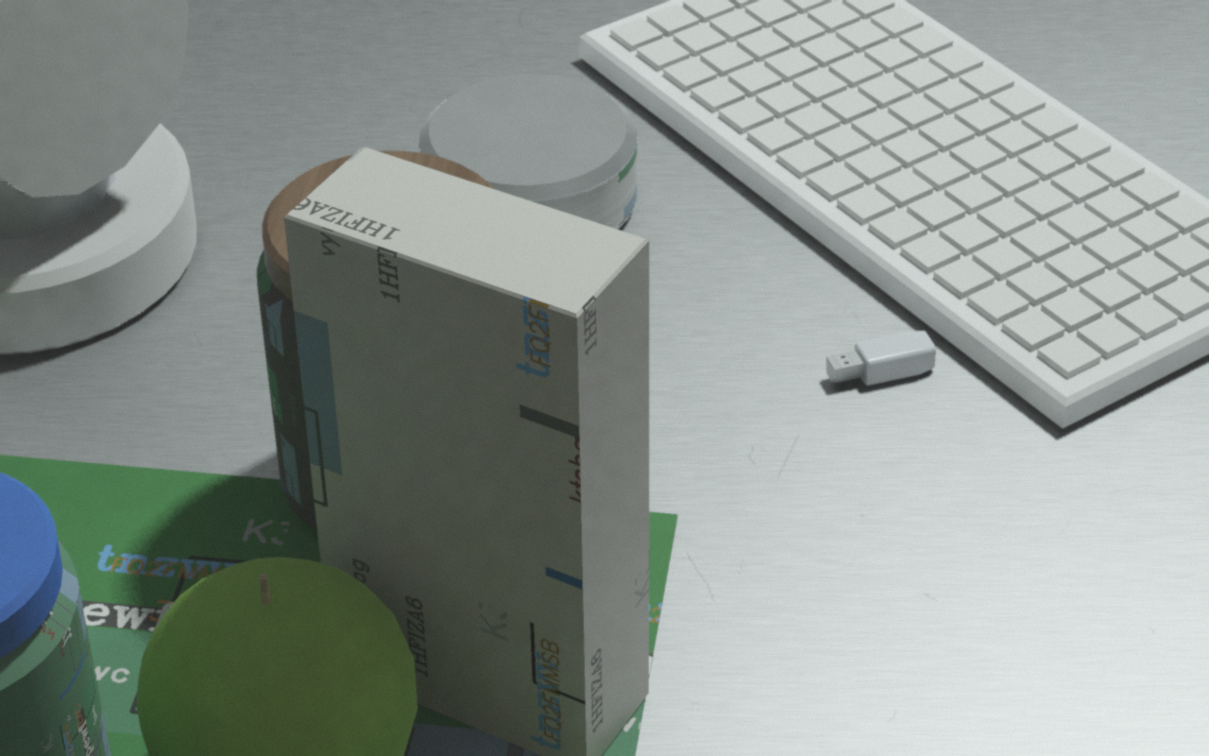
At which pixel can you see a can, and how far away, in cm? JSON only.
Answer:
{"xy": [542, 143], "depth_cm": 101.9}

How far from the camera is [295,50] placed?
113.7cm

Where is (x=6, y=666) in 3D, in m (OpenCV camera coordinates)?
(-0.152, 0.073, 0.672)

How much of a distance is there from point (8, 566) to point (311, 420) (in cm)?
12.9

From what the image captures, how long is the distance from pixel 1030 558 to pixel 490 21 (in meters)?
0.394

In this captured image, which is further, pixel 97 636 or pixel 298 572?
pixel 97 636

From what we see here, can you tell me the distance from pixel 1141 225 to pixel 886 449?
0.152m

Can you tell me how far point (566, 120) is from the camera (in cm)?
103.1

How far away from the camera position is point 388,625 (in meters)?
0.778

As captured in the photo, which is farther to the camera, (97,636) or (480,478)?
(97,636)

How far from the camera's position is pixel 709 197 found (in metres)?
1.050

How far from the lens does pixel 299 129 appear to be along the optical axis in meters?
1.090

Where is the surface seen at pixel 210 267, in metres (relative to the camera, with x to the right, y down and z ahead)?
(-0.152, -0.042, 1.018)

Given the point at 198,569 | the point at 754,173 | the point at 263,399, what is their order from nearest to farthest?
the point at 198,569 → the point at 263,399 → the point at 754,173

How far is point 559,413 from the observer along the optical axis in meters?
0.723

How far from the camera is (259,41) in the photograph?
1.143 m

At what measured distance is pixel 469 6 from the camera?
1.164 metres

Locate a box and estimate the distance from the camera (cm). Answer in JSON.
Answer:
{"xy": [483, 440], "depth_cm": 74.6}

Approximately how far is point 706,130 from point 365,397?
33.9 cm
